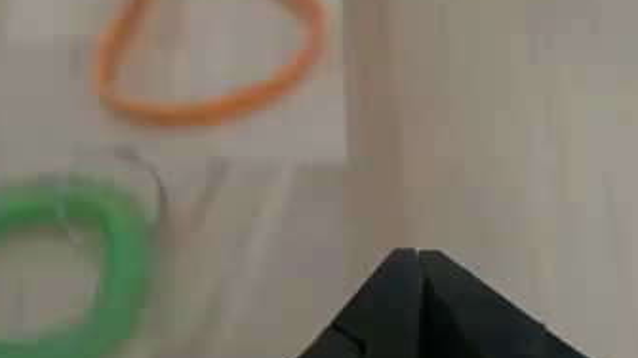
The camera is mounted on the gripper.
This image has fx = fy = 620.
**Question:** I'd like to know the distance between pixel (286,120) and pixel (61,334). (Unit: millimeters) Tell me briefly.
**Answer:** 74 millimeters

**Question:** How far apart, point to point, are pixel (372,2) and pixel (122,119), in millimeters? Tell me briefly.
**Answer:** Somewhere around 80 millimeters.

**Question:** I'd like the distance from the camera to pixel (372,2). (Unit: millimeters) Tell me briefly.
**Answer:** Maybe 186 millimeters.

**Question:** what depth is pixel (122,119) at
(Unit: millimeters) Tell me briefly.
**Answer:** Estimated at 164 millimeters.

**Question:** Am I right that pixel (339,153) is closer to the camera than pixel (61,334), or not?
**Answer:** No.

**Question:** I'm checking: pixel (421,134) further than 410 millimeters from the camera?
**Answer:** No.

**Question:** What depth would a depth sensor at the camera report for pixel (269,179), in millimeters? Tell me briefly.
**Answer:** Close to 160 millimeters.

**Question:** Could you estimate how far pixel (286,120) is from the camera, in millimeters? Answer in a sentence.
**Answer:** I'd say 168 millimeters.

